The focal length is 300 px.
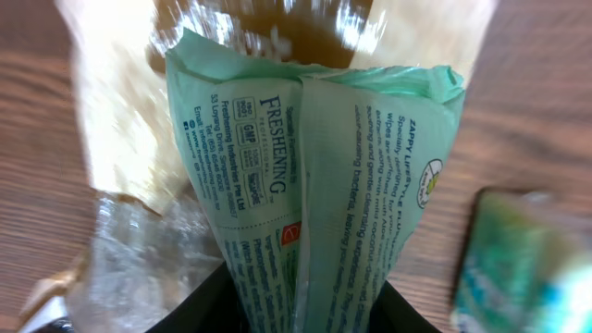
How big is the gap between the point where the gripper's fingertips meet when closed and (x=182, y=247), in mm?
86

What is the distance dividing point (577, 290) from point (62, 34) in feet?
0.684

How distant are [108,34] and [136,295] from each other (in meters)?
0.138

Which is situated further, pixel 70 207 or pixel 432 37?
pixel 70 207

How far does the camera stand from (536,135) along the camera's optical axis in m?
0.119

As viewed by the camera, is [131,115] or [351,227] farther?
[131,115]

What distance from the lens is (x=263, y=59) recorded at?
11.6 cm

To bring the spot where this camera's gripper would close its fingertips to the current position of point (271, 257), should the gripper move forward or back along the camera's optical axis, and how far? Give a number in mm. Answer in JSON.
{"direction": "back", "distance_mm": 20}

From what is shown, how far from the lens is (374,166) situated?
0.249 feet

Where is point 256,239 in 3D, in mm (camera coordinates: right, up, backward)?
(-10, -18, -75)

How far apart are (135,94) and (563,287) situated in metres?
0.172

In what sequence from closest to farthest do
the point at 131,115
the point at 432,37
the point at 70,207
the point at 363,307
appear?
1. the point at 363,307
2. the point at 432,37
3. the point at 131,115
4. the point at 70,207

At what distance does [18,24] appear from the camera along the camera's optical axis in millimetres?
129

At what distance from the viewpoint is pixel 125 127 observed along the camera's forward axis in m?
0.138

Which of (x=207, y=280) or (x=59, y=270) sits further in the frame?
(x=59, y=270)

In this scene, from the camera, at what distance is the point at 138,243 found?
159 millimetres

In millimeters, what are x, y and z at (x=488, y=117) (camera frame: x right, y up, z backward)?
(77, 20, -119)

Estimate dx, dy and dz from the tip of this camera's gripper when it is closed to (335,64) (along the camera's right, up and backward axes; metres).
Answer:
(0.016, 0.075, -0.024)

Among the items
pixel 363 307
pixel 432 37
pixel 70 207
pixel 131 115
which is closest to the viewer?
pixel 363 307

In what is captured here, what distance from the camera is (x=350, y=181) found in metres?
0.074

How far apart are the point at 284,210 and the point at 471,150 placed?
0.092 metres

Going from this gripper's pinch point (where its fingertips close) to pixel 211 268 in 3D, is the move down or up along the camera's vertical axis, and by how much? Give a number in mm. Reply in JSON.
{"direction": "down", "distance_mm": 19}

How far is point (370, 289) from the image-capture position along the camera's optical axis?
69mm

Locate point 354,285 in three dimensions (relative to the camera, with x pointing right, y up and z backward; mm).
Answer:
(14, -28, -72)

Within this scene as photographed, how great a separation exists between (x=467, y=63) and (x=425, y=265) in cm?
9.2

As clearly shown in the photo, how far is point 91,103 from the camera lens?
0.448ft

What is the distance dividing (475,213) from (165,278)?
16.1 cm
